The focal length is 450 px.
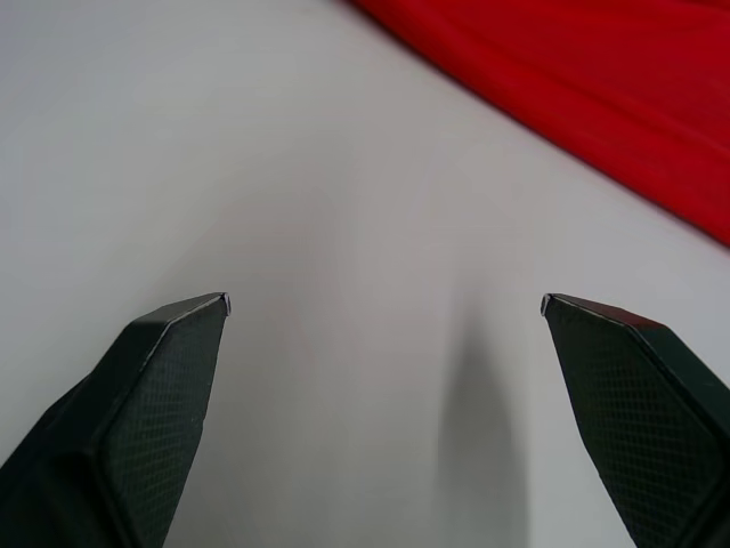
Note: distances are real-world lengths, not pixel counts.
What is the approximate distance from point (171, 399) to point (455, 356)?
74mm

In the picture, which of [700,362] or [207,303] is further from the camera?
[207,303]

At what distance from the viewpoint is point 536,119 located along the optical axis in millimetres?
193

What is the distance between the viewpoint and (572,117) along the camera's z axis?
0.635 ft

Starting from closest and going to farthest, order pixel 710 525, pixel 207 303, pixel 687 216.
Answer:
pixel 710 525 → pixel 207 303 → pixel 687 216

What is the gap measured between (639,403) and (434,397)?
5.3cm

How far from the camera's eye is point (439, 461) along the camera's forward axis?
0.337 ft

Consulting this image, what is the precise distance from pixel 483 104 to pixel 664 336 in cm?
15.3

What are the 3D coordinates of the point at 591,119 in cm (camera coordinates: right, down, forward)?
(9.7, -6.5, 19.4)

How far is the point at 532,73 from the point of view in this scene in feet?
0.663

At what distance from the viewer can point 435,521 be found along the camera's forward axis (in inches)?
3.75

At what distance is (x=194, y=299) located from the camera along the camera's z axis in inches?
3.71

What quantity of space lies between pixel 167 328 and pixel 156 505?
2.6cm

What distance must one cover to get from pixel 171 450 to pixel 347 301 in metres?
0.062

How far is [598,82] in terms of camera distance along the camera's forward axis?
205 mm

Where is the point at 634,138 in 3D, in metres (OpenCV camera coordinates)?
(0.114, -0.056, 0.192)

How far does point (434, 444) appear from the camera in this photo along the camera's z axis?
0.105 metres

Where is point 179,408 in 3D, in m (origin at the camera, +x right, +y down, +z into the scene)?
(-0.030, 0.022, 0.072)

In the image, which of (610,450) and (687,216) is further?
(687,216)

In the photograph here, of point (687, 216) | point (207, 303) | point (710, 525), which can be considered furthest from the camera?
point (687, 216)

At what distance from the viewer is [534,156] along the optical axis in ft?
0.609

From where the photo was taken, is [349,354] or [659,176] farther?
[659,176]

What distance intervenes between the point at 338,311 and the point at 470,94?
130 mm
